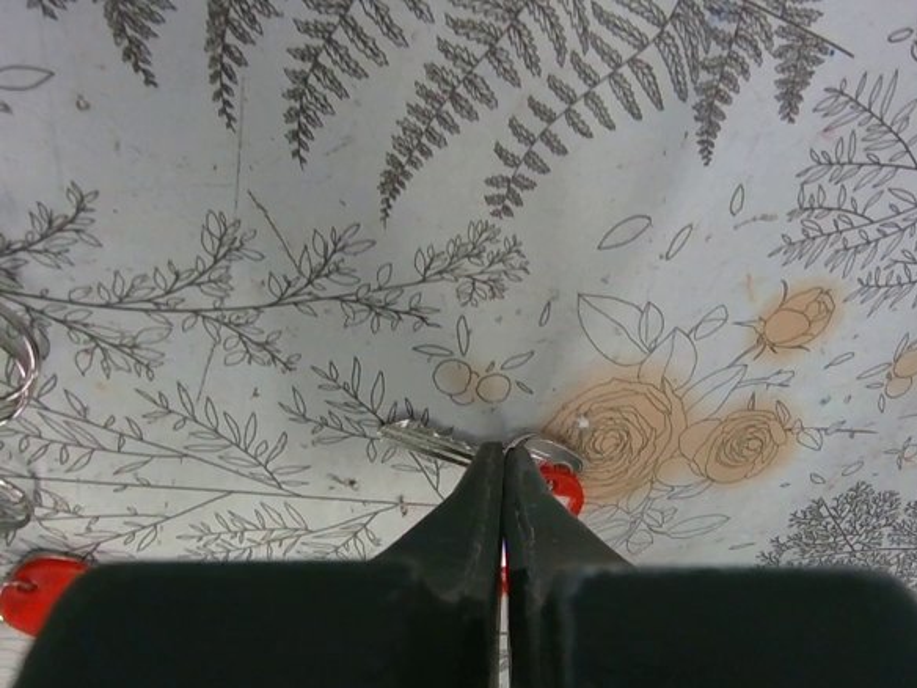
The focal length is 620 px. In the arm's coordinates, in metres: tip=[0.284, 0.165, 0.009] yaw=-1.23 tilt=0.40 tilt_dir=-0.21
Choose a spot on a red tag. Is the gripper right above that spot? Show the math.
Red tag: pixel (43, 577)
Where the gripper would land: (500, 445)
Offset right in the picture ≈ -0.109 m
Offset up in the picture ≈ -0.018 m
Picture right, in the arm's axes = (cos(yaw), sin(yaw)) = (cos(-1.23), sin(-1.23)) = (0.334, -0.942)
Picture up, in the arm's axes = (-sin(yaw), cos(yaw)) = (0.942, 0.334)
Move = offset right × picture right + offset up × picture up = -0.109 × (0.334, -0.942) + (-0.018) × (0.942, 0.334) = (-0.053, 0.097) m
Target = tip + move = (0.284, 0.165) + (-0.053, 0.097) = (0.231, 0.262) m
Distance to move = √((-0.053)² + 0.097²) = 0.111 m
Lined up (within 0.02 m)? 0.111 ≥ 0.02, so no
